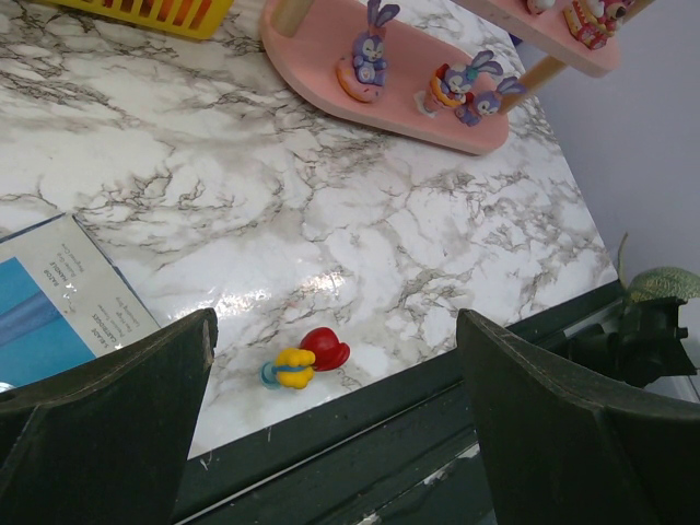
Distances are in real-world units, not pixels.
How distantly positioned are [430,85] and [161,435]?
49.9 cm

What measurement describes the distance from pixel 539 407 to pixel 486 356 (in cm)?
3.4

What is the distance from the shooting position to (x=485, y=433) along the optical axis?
4.73 inches

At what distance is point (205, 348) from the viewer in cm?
14.1

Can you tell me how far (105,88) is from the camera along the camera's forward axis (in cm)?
35.7

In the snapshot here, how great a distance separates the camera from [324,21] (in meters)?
0.49

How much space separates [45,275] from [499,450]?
0.925 feet

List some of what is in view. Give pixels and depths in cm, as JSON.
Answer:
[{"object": "toy", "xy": [307, 359], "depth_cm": 31.8}, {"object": "flat blue box", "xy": [44, 317], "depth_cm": 25.9}]

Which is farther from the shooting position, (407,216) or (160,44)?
(407,216)

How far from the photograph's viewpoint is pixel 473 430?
0.45m

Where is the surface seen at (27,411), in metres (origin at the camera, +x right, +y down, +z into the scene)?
(-0.051, 0.023, 0.067)

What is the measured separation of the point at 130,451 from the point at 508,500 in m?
0.09

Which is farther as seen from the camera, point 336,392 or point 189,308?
point 336,392

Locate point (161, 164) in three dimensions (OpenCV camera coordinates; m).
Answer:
(-0.163, -0.088, 0.362)

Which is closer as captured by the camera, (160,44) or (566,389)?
(566,389)

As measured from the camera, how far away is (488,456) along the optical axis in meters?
0.12

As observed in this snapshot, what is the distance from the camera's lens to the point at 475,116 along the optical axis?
573 mm

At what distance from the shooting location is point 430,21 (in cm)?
68.6
